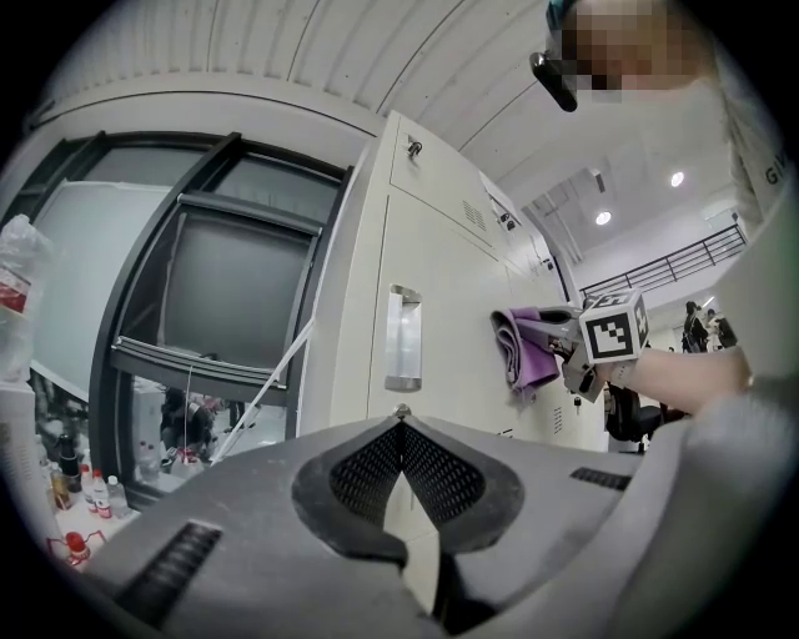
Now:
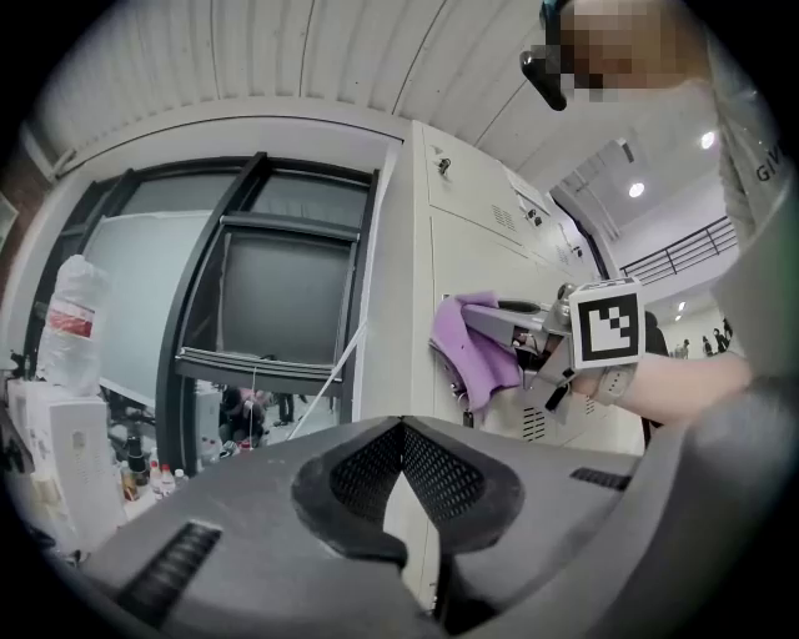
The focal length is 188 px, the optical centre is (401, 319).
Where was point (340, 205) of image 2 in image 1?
[308, 198]
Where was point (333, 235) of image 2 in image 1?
[295, 226]
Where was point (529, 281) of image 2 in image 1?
[501, 286]
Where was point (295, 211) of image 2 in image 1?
[259, 198]
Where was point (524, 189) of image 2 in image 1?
[498, 195]
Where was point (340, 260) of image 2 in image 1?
[298, 254]
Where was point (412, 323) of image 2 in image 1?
[340, 320]
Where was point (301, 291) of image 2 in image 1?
[252, 284]
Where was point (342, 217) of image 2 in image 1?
[308, 210]
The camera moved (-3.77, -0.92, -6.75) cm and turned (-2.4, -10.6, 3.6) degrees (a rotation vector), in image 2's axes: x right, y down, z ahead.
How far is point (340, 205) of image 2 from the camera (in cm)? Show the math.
Same point in image 1: (308, 198)
Lens distortion: too large to triangulate
Estimated depth ~ 126.7 cm
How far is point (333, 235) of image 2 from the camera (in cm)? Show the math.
Same point in image 1: (295, 226)
Lens distortion: too large to triangulate
Estimated depth ~ 101.9 cm
